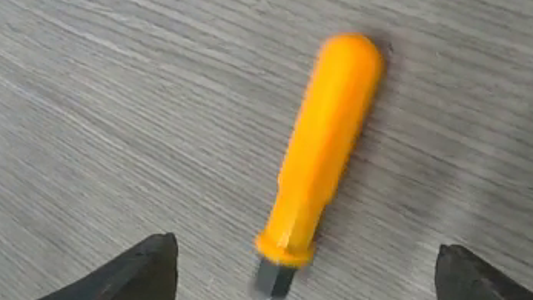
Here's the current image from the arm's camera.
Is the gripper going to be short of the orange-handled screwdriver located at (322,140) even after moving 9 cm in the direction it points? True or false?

False

